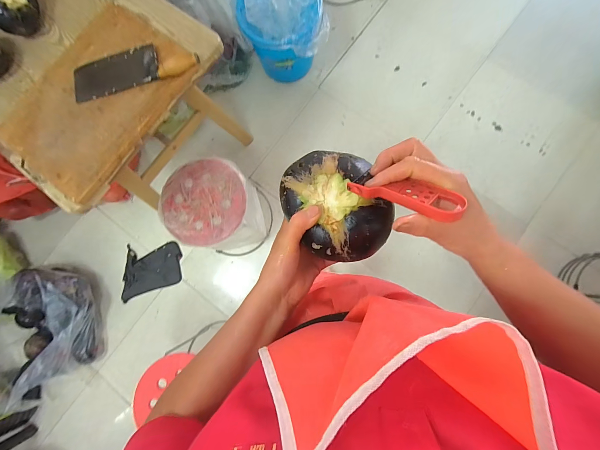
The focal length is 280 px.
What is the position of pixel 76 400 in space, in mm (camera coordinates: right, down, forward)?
(-1159, 913, 1460)

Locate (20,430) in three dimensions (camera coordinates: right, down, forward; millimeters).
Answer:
(-1244, 913, 1250)

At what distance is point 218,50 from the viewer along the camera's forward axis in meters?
0.748

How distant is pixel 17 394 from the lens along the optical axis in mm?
1119

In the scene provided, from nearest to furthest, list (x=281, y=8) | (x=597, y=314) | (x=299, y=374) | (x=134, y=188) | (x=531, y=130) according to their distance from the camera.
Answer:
(x=299, y=374), (x=597, y=314), (x=134, y=188), (x=281, y=8), (x=531, y=130)

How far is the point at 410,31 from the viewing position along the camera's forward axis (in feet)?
4.782

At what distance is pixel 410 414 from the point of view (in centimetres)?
17.5

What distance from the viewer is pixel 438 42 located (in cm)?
142.2

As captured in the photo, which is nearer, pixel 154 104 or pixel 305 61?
pixel 154 104

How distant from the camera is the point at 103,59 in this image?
28.50 inches

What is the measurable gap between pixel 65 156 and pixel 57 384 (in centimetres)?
129.9

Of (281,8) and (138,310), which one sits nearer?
(281,8)

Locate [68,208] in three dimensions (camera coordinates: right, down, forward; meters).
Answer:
(-0.579, -0.040, 0.703)

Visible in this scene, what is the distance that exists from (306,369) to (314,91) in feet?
4.793

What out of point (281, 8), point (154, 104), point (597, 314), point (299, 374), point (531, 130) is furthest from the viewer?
point (531, 130)

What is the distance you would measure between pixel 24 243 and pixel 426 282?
1964 mm

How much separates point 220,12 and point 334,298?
151.3 cm

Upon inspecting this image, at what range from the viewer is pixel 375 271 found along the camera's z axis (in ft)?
4.226

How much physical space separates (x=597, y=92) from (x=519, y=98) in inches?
13.03

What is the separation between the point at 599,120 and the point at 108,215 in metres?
2.365

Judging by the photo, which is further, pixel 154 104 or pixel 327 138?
pixel 327 138

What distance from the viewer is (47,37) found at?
31.14 inches

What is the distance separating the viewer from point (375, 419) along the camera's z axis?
174 millimetres
